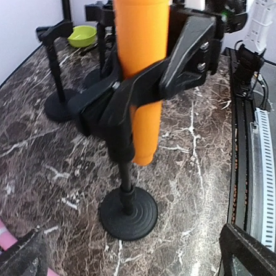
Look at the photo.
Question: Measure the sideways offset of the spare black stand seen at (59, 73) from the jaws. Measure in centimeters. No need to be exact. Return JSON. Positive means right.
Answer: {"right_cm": -17}

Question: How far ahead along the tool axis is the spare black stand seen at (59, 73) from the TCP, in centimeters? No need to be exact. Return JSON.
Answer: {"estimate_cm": 40}

